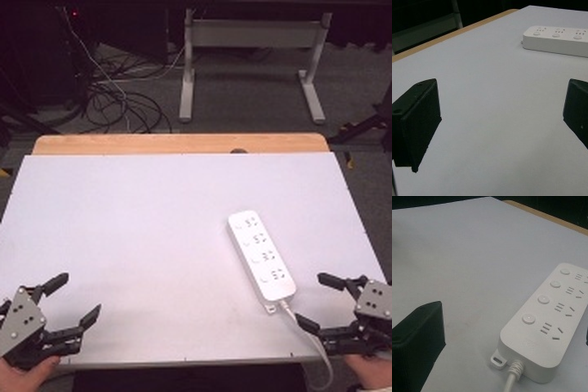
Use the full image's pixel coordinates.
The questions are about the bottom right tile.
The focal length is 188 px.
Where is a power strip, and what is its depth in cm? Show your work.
Pixel: (552, 313)
Opposite edges: (520, 308), (573, 333)
Size in the image = sqrt((573 - 520)^2 + (333 - 308)^2) = 59 px
Real size: about 6.5 cm
Distance from the camera = focal length * real size / size in the image = 188 * 6.5 / 59 = 20.7 cm
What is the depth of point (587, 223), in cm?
182.6
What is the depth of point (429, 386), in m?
0.182
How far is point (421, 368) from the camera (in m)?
0.071
